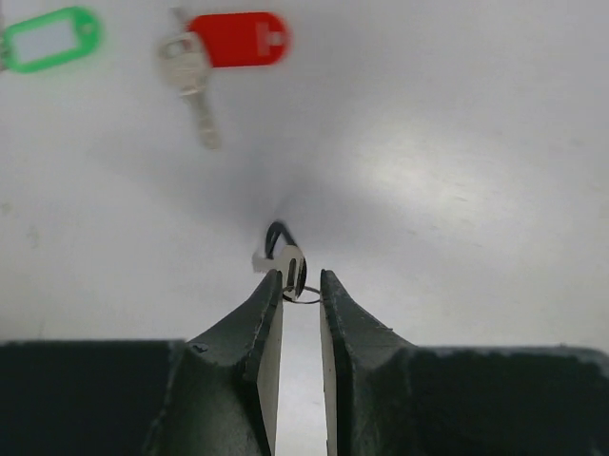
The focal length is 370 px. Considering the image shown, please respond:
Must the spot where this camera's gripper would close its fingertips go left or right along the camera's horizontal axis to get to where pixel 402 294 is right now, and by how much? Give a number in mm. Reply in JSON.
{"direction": "right", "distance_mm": 54}

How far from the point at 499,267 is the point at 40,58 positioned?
250mm

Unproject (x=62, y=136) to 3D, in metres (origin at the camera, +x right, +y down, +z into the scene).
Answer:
(-0.122, -0.048, 0.186)

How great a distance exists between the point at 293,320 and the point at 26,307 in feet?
0.512

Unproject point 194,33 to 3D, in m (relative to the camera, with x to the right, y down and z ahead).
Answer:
(-0.050, -0.090, 0.167)

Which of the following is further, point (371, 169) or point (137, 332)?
point (137, 332)

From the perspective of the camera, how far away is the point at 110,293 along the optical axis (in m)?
0.210

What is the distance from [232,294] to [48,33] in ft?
0.504

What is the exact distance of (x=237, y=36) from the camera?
6.60 inches

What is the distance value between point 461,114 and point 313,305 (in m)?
0.123

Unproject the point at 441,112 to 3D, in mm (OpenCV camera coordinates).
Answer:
(65, -57, 176)

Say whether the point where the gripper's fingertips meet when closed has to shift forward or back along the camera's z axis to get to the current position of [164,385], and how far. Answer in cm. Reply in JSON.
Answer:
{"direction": "back", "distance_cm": 11.3}

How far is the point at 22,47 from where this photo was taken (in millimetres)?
172

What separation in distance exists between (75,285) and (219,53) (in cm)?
15.0

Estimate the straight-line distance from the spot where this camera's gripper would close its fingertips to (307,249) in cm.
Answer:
5.0

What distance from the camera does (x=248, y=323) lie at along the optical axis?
89mm

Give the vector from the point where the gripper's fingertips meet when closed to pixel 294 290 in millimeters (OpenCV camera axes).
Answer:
(-5, 11, 35)

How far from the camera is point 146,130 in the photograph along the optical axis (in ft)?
0.601

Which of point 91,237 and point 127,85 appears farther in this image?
point 91,237

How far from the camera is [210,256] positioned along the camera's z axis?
20.1 cm

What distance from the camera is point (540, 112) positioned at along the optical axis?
17.4 centimetres

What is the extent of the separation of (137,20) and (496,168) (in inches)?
7.23

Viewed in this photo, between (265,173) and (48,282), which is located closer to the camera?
(265,173)

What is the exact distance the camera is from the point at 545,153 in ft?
0.589

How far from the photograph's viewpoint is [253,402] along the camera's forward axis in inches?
2.76
